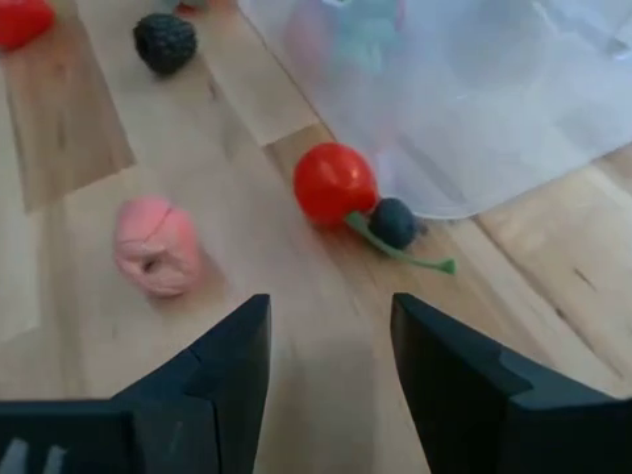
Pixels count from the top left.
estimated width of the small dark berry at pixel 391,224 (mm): 15
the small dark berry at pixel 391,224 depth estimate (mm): 125
